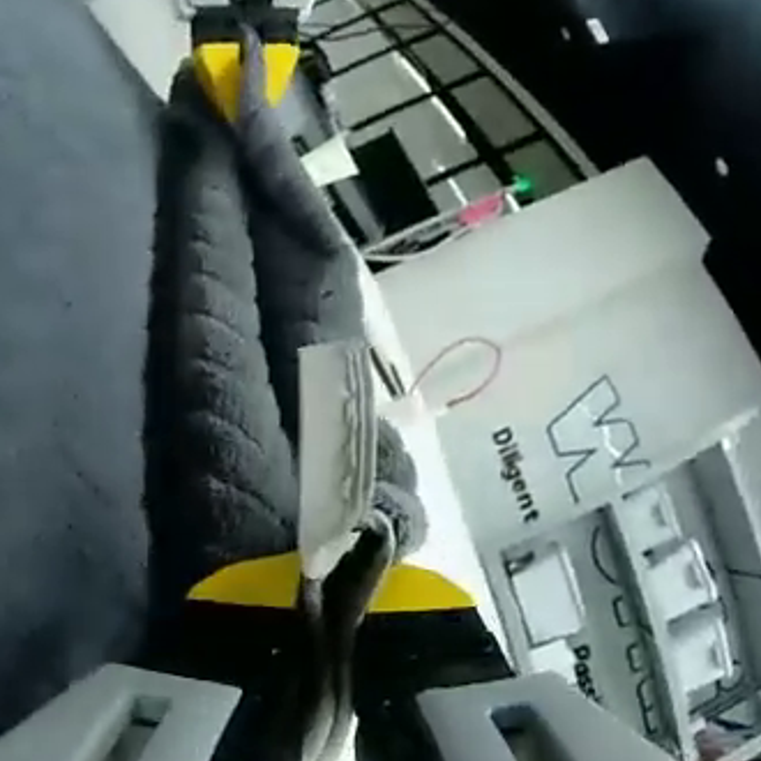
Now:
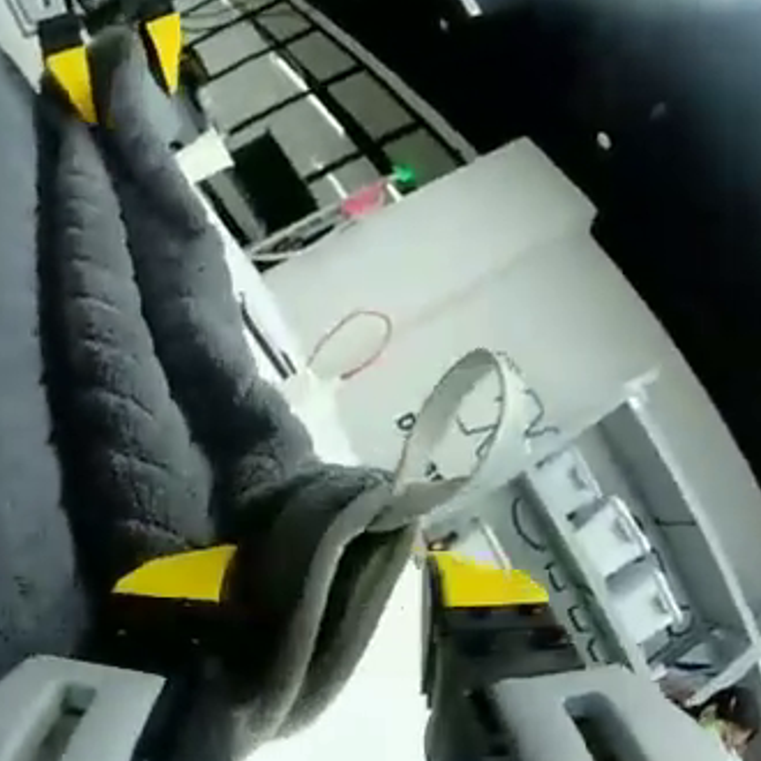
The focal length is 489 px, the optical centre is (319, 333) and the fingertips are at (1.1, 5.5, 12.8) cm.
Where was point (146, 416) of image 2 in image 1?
[251, 445]
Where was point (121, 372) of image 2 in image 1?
[231, 398]
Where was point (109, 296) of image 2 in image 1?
[229, 317]
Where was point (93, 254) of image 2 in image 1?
[217, 271]
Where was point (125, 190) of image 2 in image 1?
[254, 204]
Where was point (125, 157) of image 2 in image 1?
[255, 168]
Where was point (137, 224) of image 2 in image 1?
[264, 242]
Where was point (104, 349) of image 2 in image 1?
[218, 372]
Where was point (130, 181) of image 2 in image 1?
[259, 194]
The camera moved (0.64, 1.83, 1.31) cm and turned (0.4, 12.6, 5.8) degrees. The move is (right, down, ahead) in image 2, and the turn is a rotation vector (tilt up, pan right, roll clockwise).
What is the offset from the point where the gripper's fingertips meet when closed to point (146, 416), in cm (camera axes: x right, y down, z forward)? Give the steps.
In image 1: (251, 445)
Lens distortion: small
Without the rotation = (251, 445) rotated by (-0.4, -12.6, -5.8) degrees = (149, 467)
Disparity in y = 467 - 416 = 51 px
Pixels from centre = 467 - 333 = 134 px
Depth = (focal length · move down - pixels from centre · move ahead) / disparity = (489 · 1.83 - 134 · 1.31) / 51 = (894.87 - 175.54) / 51 = 719.33 / 51 = 14.1 cm
Right of the camera ≈ -5.3 cm
Down from the camera ≈ 2.5 cm
Offset = (right, down, depth) - fingertips = (-5.3, 2.5, 14.1) - (1.1, 5.5, 12.8) = (-6.4, -3.0, 1.3) cm
Is that point where the fingertips would close? no
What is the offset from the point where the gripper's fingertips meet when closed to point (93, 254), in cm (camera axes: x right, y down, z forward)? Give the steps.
In image 1: (217, 271)
Lens distortion: too large to triangulate
Depth ≈ 16.7 cm
Right of the camera ≈ -8.4 cm
Down from the camera ≈ -2.9 cm
Offset = (right, down, depth) - fingertips = (-8.4, -2.9, 16.7) - (1.1, 5.5, 12.8) = (-9.5, -8.4, 3.9) cm
Is that point where the fingertips would close? no
